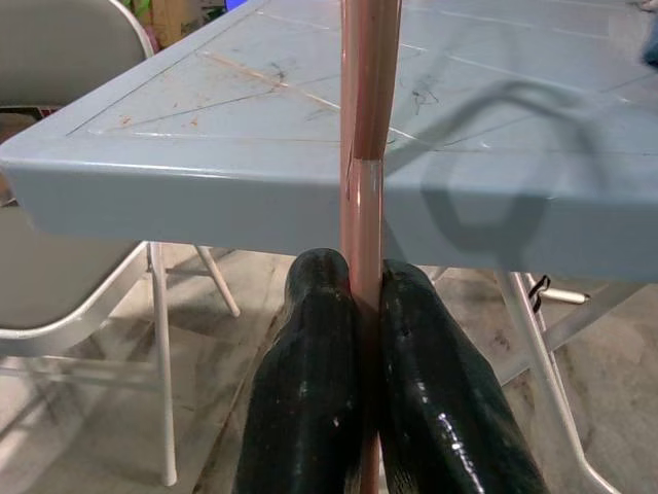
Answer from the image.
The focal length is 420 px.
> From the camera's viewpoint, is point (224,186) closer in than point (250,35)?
yes
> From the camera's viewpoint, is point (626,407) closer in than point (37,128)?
no
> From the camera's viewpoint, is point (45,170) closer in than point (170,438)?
yes
